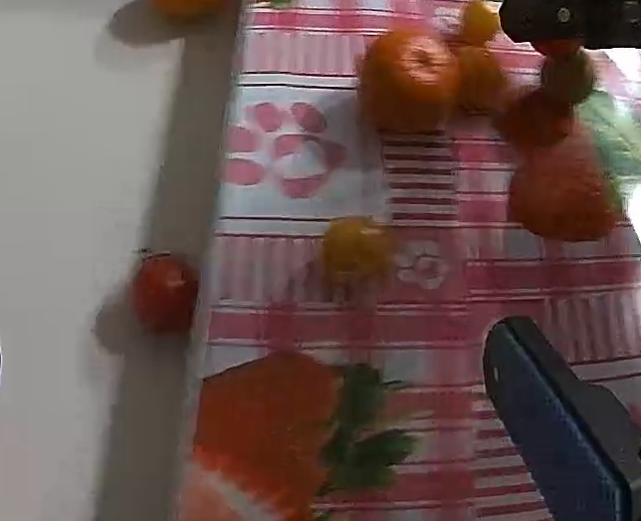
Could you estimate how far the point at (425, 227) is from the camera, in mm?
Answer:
Its depth is about 220 mm.
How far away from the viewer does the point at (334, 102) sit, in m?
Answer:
Its depth is about 0.241 m.
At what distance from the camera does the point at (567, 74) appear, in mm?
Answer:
Roughly 237 mm.
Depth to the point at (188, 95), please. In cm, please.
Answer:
The camera is 23.3 cm from the point at (188, 95).
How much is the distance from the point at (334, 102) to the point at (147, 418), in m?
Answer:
Approximately 0.141 m.
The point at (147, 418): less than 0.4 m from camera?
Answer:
yes
